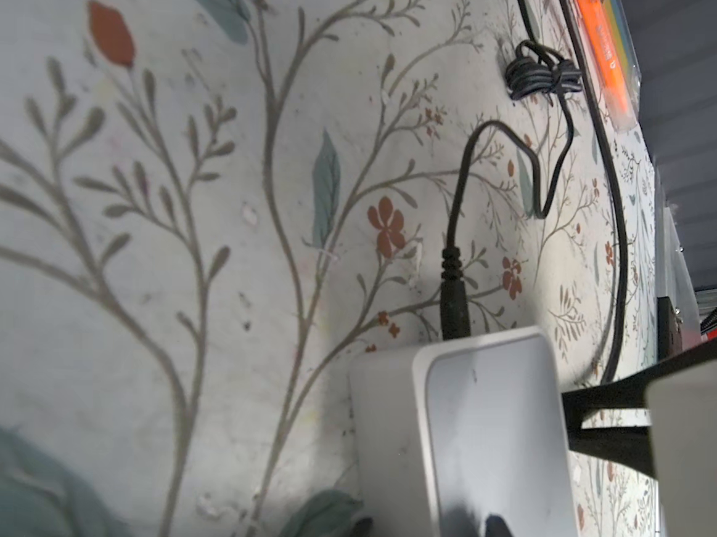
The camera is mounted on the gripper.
more distant: the surface at 292,303 or the surface at 420,209: surface at 420,209
camera-to-surface at 151,480 distance (mm): 71
the surface at 446,376 depth (mm): 91
sensor-to-surface at 233,8 distance (mm): 100
camera range to the surface at 668,197 (mm): 529
